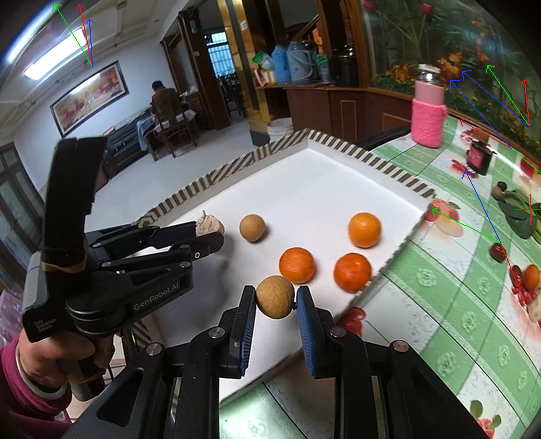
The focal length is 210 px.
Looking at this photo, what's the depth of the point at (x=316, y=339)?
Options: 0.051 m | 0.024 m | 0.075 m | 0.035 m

0.075 m

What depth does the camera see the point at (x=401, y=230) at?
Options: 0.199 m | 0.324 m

0.199 m

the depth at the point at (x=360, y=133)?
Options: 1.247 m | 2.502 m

1.247 m

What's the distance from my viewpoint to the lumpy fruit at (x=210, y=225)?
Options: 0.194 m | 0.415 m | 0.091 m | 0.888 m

0.194 m

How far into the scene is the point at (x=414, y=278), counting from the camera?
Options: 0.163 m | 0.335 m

0.163 m

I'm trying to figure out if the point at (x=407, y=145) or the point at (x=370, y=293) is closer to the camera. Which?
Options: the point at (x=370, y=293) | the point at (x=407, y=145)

the point at (x=370, y=293)

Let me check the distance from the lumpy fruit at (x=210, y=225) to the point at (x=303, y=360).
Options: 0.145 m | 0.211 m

0.145 m

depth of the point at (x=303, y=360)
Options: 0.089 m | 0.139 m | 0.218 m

0.139 m

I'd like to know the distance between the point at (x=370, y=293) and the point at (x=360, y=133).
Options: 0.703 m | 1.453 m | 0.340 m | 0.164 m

1.453 m

